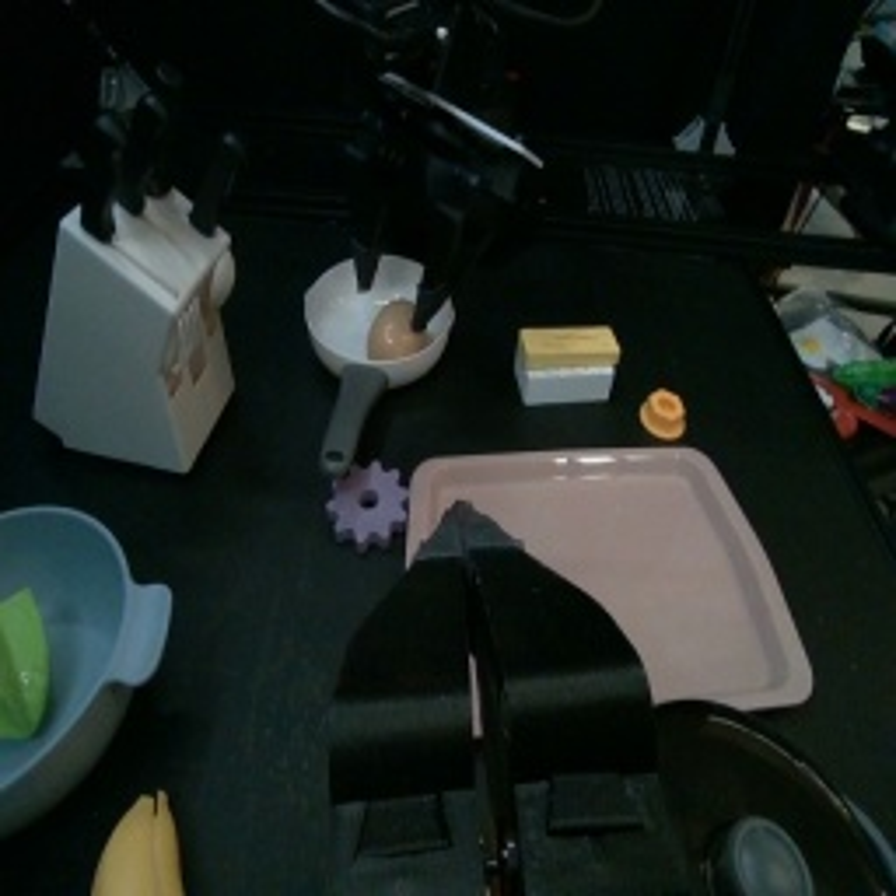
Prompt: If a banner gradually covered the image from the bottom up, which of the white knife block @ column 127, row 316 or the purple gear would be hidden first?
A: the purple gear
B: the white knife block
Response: A

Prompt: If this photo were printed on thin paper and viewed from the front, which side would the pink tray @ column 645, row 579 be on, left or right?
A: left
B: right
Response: B

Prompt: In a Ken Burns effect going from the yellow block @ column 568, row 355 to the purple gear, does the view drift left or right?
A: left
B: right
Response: A

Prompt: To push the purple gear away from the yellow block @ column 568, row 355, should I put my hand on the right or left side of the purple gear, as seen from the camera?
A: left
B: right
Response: B

